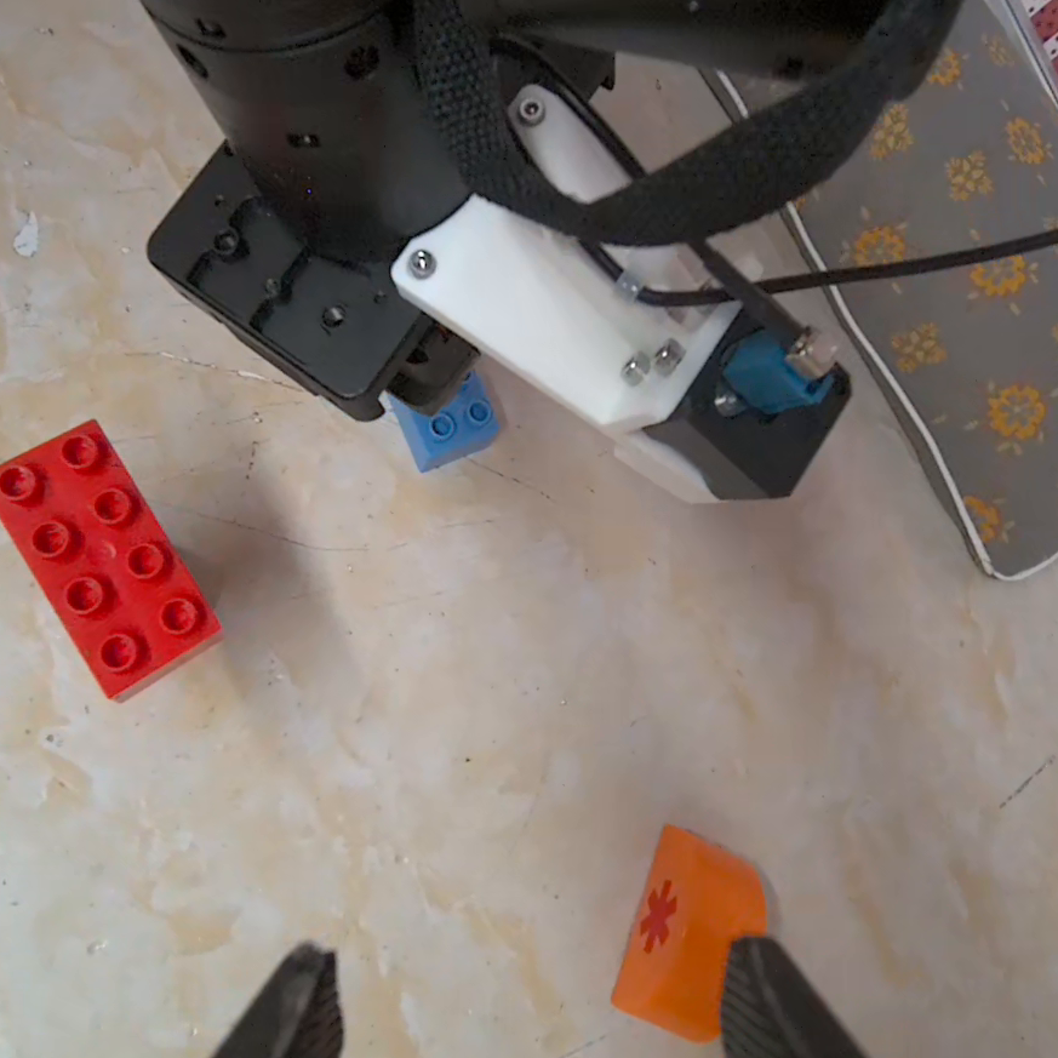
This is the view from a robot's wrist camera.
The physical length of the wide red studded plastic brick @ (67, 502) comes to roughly 0.065 metres.
